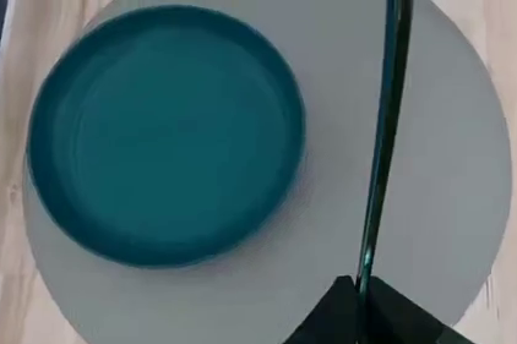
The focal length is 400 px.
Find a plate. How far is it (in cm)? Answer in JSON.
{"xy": [166, 132], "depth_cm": 30.5}
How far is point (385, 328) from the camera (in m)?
0.077
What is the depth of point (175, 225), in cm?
28.6
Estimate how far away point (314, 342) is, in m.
0.068
